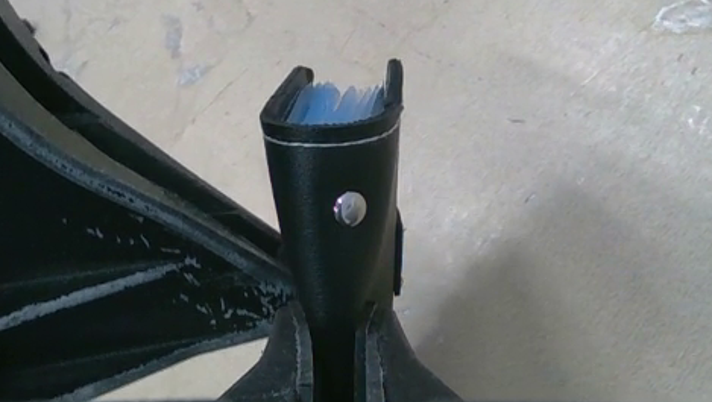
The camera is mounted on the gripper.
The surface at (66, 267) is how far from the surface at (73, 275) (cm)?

They're about 0.2 centimeters apart.

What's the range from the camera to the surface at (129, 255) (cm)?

Estimated at 13.7 centimeters.

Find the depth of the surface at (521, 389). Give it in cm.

The surface at (521, 389) sits about 19.8 centimeters away.

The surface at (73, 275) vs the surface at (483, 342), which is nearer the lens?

Going with the surface at (73, 275).

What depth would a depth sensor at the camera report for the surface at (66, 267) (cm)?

Close to 13.4 centimeters.

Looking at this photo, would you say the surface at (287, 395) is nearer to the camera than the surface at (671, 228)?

Yes.

